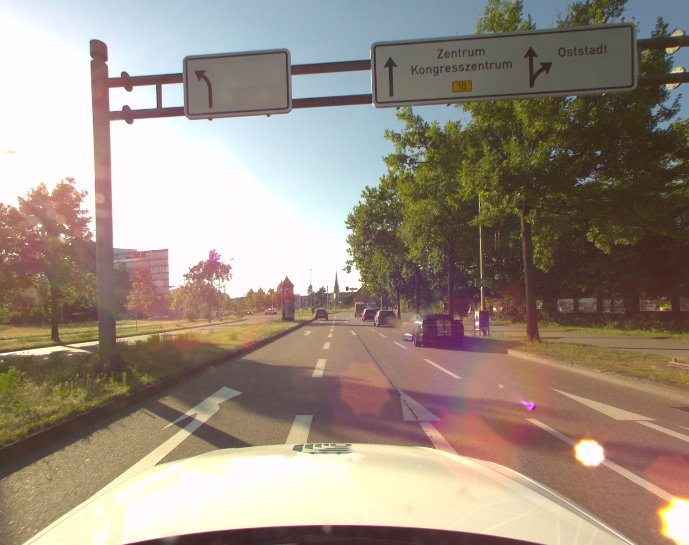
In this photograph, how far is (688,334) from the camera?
598 inches

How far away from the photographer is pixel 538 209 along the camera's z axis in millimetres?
13576

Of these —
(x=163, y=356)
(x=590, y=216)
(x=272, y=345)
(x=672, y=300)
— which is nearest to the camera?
(x=163, y=356)

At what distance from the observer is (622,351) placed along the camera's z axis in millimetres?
10798

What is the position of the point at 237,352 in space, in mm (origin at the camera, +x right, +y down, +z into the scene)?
(-3712, 2718, 11884)

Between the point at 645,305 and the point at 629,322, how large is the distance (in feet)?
3.39

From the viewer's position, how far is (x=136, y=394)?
5751 millimetres

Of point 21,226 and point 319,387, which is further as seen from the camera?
point 21,226

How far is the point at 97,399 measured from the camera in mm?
5155

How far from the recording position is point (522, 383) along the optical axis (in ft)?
24.2

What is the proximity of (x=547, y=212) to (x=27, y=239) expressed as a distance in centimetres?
2848

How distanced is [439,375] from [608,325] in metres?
17.1

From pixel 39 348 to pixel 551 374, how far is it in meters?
25.2

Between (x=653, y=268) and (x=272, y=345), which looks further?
(x=653, y=268)

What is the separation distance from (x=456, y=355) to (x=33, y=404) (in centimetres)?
1077

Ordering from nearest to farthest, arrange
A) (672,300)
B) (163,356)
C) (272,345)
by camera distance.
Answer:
1. (163,356)
2. (272,345)
3. (672,300)

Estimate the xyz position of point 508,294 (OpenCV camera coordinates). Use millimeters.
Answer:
(11851, 1682, 27465)

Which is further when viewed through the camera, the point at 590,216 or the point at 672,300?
the point at 672,300

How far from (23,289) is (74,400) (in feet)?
77.5

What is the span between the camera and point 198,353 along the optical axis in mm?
10676

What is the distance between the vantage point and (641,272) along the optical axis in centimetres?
1681

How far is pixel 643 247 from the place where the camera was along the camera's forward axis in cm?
1747

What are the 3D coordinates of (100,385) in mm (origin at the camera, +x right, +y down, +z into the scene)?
(-4434, 2000, 6025)
